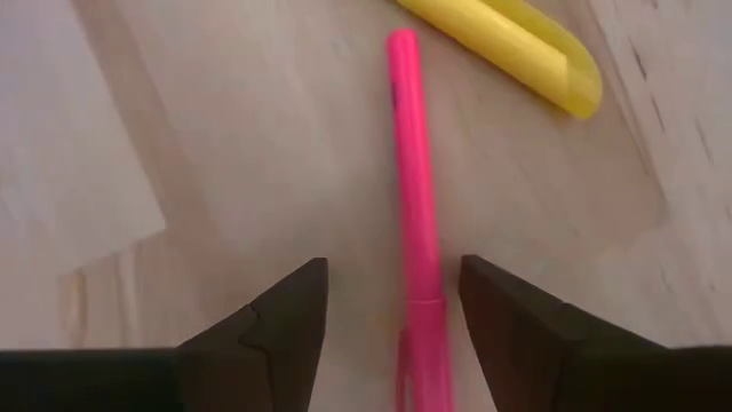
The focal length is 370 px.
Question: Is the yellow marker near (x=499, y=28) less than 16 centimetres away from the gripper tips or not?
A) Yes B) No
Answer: A)

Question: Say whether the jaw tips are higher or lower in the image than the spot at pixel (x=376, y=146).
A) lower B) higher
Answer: A)

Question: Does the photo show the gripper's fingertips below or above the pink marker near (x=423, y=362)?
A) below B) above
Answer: B)

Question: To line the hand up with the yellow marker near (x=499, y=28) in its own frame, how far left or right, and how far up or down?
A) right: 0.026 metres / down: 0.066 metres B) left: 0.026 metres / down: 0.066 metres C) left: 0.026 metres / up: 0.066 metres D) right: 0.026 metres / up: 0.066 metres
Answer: D)

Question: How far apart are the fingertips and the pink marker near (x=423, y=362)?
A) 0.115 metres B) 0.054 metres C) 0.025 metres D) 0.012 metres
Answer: C)

